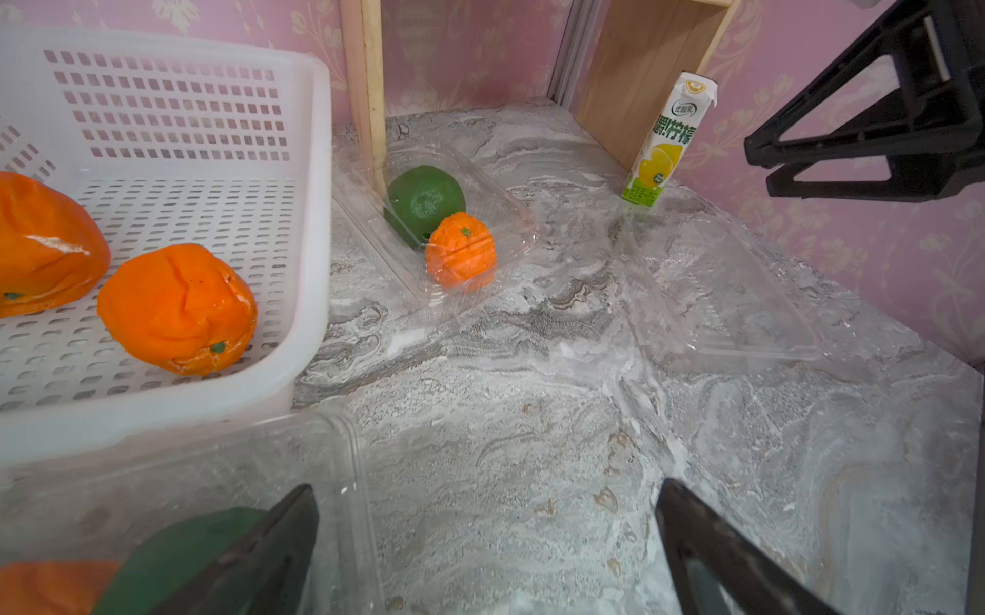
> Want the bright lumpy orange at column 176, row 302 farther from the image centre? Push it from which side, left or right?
Right
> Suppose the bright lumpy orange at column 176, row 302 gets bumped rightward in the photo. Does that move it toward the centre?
Yes
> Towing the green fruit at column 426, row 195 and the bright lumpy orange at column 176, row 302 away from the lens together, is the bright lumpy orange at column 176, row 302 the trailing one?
Yes
